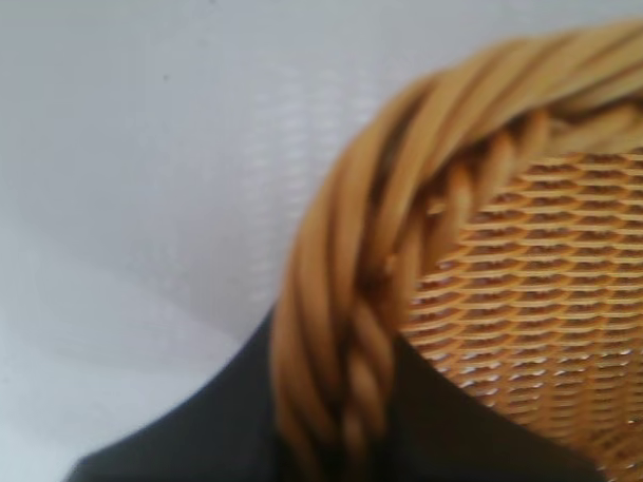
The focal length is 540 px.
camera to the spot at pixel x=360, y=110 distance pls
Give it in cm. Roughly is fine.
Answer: about 18 centimeters
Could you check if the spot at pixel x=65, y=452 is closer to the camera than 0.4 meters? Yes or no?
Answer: yes
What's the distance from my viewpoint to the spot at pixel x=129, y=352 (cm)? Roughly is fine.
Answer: about 18 centimeters
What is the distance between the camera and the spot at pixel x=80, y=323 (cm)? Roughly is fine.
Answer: about 18 centimeters
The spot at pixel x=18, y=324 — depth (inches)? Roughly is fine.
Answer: about 7 inches
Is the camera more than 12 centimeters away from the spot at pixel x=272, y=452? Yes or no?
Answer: no
